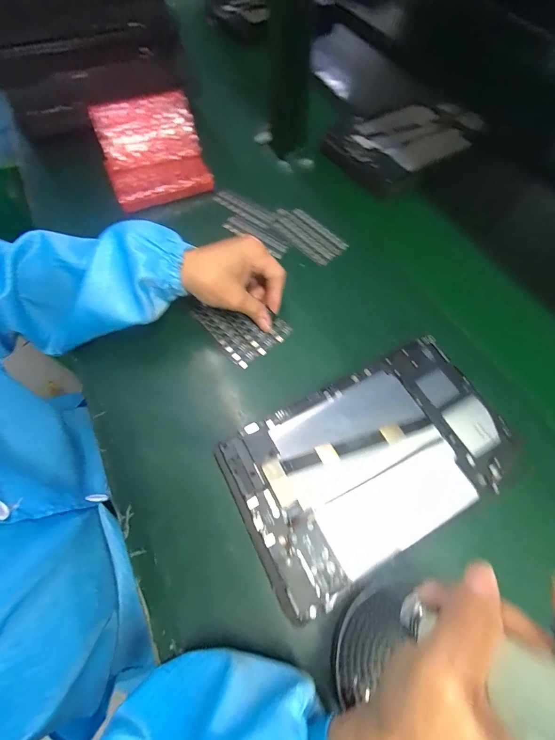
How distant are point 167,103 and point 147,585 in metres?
0.567

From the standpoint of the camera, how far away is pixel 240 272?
1.074 feet

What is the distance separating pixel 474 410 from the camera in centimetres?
32.1

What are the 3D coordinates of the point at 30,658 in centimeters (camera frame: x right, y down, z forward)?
(-16.3, 19.1, 22.6)

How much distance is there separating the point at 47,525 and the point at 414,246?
49.5 cm

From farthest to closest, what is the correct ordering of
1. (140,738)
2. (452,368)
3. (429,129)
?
1. (429,129)
2. (452,368)
3. (140,738)

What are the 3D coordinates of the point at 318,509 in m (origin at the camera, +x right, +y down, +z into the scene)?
(0.033, 0.113, 0.279)

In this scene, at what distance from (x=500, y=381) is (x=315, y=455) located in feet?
0.731

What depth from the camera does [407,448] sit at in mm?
302

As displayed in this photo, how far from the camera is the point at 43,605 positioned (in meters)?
0.249

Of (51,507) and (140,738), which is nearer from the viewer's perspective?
(140,738)

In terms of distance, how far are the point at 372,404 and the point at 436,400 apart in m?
0.061

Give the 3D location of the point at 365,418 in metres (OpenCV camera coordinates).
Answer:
(0.081, 0.045, 0.317)

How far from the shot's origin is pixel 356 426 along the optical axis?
31.4 cm

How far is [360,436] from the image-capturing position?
0.310 meters

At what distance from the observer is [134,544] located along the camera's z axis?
28.3 centimetres

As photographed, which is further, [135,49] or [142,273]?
[135,49]

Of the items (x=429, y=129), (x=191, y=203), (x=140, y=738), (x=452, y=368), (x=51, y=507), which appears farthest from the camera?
(x=429, y=129)

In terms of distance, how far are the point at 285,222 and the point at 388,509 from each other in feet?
1.185

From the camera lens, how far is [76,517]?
292 millimetres

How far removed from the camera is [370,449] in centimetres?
30.4

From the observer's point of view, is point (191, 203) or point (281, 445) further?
point (191, 203)

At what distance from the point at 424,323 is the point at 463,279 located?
8.5 centimetres
